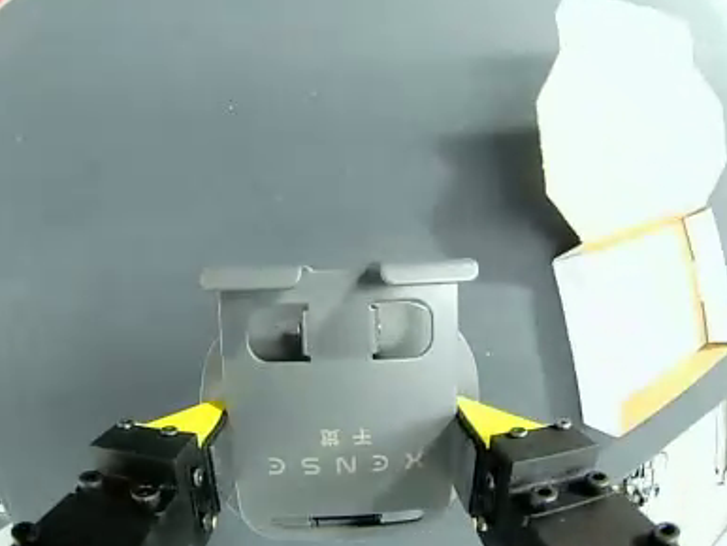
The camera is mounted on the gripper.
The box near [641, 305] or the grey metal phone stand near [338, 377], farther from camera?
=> The box
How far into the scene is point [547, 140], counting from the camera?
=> 21.4 centimeters
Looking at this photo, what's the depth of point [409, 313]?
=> 9.7 centimeters
